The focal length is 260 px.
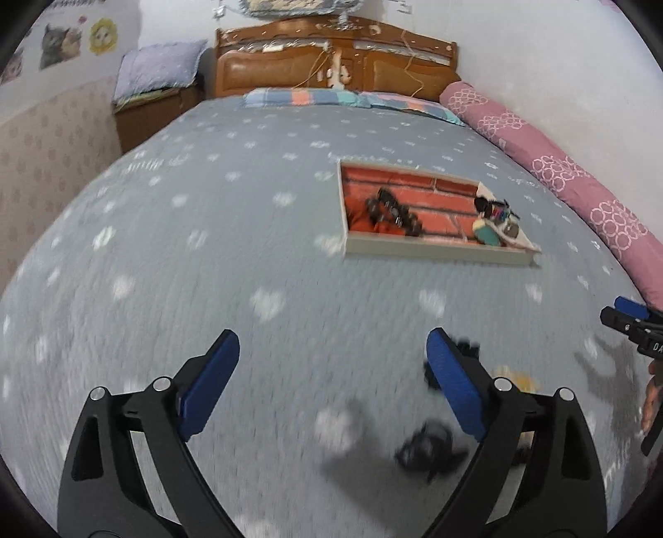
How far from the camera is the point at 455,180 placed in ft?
1.621

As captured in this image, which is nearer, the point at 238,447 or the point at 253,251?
the point at 238,447

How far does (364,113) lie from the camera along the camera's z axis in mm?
1080

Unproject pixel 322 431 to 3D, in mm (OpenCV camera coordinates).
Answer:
(-8, 138, 177)

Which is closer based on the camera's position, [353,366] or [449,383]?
[449,383]

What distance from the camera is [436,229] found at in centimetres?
39.1

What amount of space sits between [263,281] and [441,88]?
1.890 m

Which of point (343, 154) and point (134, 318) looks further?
point (343, 154)

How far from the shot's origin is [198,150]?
0.600 meters

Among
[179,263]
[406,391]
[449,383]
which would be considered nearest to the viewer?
[449,383]

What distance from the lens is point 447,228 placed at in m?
0.396

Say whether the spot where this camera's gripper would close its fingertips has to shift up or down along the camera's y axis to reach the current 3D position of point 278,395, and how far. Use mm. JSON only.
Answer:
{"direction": "down", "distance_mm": 79}

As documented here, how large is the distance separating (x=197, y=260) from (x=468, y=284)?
0.360 metres

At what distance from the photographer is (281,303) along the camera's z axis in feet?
0.880

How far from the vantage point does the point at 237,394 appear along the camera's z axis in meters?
0.192

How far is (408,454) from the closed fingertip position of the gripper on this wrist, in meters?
0.120

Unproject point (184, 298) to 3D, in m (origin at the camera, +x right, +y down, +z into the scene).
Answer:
(-0.168, 0.039, 0.255)

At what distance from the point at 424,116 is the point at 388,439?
59.41 inches

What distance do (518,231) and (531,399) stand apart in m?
0.429

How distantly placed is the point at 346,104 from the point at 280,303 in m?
1.279

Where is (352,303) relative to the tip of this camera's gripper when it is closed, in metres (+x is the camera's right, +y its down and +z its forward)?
(0.022, 0.009, 0.145)

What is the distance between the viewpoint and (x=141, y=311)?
0.761 feet

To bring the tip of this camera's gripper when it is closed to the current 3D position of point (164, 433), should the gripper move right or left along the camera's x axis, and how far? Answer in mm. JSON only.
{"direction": "left", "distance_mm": 44}

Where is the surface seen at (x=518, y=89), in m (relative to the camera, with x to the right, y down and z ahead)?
(1.066, -0.995, 0.899)

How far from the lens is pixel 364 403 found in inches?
7.79

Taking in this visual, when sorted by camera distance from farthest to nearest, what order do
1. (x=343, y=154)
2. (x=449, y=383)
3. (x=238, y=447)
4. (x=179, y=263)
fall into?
1. (x=343, y=154)
2. (x=179, y=263)
3. (x=238, y=447)
4. (x=449, y=383)

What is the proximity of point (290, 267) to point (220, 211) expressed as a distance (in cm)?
17.8
